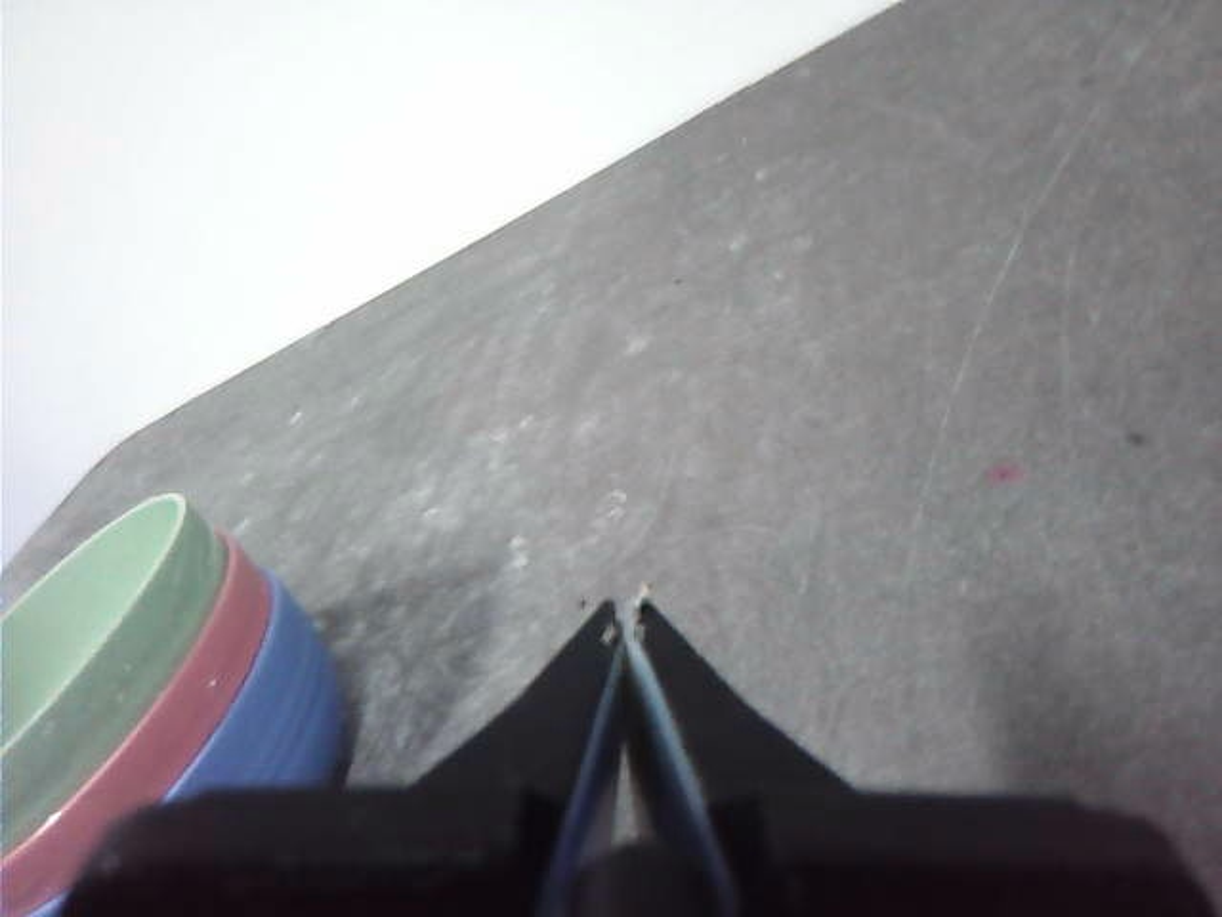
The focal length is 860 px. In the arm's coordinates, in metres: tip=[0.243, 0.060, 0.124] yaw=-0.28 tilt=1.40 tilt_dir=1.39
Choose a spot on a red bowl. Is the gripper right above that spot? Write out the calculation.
Red bowl: pixel (142, 768)
Going straight down, the gripper lands: below the picture
Offset right in the picture ≈ -0.178 m
Offset up in the picture ≈ 0.062 m
Picture right, in the arm's axes = (cos(yaw), sin(yaw)) = (cos(-0.28), sin(-0.28)) = (0.961, -0.276)
Picture up, in the arm's axes = (-sin(yaw), cos(yaw)) = (0.276, 0.961)
Move = offset right * picture right + offset up * picture up = -0.178 * (0.961, -0.276) + 0.062 * (0.276, 0.961) = (-0.154, 0.109) m
Target = tip + move = (0.243, 0.060) + (-0.154, 0.109) = (0.089, 0.169) m
Distance to move = sqrt((-0.154)^2 + 0.109^2) = 0.189 m
Lined up (within 0.02 m)? 0.189 >= 0.02, so no
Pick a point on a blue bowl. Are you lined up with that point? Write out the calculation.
Blue bowl: pixel (277, 736)
Going straight down, the gripper lands: below the picture
Offset right in the picture ≈ -0.166 m
Offset up in the picture ≈ 0.091 m
Picture right, in the arm's axes = (cos(yaw), sin(yaw)) = (cos(-0.28), sin(-0.28)) = (0.961, -0.276)
Picture up, in the arm's axes = (-sin(yaw), cos(yaw)) = (0.276, 0.961)
Move = offset right * picture right + offset up * picture up = -0.166 * (0.961, -0.276) + 0.091 * (0.276, 0.961) = (-0.134, 0.133) m
Target = tip + move = (0.243, 0.060) + (-0.134, 0.133) = (0.109, 0.193) m
Distance to move = sqrt((-0.134)^2 + 0.133^2) = 0.189 m
Lined up (within 0.02 m)? 0.189 >= 0.02, so no
